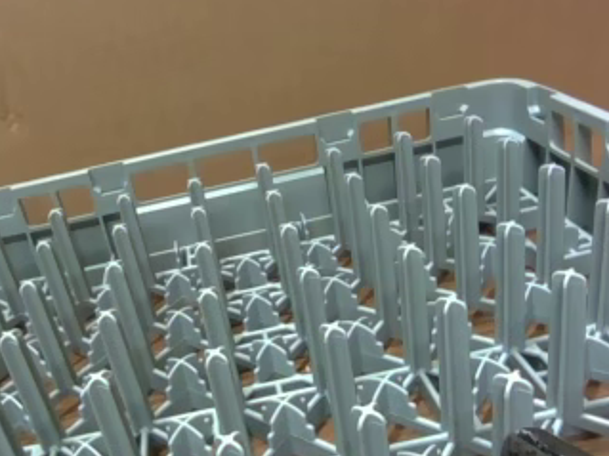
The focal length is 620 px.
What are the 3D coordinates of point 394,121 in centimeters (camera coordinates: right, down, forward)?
(7.0, -8.6, 51.8)

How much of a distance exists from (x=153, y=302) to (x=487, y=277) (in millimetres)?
254

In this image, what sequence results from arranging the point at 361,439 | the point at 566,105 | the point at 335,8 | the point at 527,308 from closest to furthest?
the point at 361,439 < the point at 527,308 < the point at 566,105 < the point at 335,8

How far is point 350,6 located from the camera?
57.3 centimetres

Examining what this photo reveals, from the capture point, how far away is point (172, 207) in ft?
1.647

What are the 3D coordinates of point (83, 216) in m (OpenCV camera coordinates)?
(-0.184, -0.010, 0.495)

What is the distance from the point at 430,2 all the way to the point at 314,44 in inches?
4.36

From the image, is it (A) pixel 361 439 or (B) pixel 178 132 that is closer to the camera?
(A) pixel 361 439

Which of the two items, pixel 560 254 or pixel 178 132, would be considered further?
pixel 178 132

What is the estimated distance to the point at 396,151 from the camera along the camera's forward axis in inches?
20.46

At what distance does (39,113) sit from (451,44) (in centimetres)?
39.2

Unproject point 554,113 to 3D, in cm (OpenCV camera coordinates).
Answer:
(17.5, -8.2, 47.4)

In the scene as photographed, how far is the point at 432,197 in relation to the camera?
48.0 cm

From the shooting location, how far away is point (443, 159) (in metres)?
0.537

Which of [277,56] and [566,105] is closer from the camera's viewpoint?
[566,105]

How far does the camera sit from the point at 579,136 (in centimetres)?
45.6

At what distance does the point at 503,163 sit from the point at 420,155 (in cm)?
7.6

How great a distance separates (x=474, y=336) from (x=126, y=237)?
269 mm

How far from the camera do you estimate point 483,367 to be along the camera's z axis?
0.338 metres

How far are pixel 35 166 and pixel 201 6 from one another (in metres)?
0.220

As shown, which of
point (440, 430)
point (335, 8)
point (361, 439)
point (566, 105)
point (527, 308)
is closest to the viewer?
point (361, 439)

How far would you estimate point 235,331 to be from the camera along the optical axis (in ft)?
1.464

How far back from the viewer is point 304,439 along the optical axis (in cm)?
31.7
